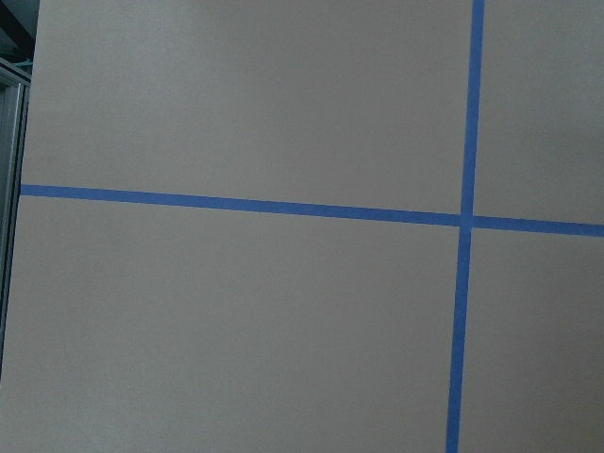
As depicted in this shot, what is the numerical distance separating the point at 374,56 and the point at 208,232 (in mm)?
200

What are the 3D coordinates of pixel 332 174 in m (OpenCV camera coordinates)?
(0.025, -0.045, 0.361)

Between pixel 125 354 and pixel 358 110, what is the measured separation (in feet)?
0.926

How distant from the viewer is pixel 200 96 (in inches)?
14.63

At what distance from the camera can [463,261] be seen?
353 mm

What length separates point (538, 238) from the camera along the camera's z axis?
1.135ft

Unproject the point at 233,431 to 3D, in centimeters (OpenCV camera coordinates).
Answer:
(-5.7, 16.7, 36.2)

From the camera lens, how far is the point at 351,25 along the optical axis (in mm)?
364

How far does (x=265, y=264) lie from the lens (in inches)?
14.28

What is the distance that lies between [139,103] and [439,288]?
0.965 feet

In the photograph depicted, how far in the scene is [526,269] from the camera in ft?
1.134

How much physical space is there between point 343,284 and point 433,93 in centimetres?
17.1

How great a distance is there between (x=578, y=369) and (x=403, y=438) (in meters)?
0.147

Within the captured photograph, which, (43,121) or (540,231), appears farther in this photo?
(43,121)

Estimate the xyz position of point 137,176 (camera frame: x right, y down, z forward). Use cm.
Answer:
(-14.1, -4.5, 37.4)

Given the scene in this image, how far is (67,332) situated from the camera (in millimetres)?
376

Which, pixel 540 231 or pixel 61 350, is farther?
pixel 61 350

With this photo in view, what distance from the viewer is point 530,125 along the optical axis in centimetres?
34.9

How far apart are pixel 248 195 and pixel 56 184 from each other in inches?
6.65

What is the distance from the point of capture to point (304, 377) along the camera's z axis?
0.358 m

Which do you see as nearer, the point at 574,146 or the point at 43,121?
the point at 574,146
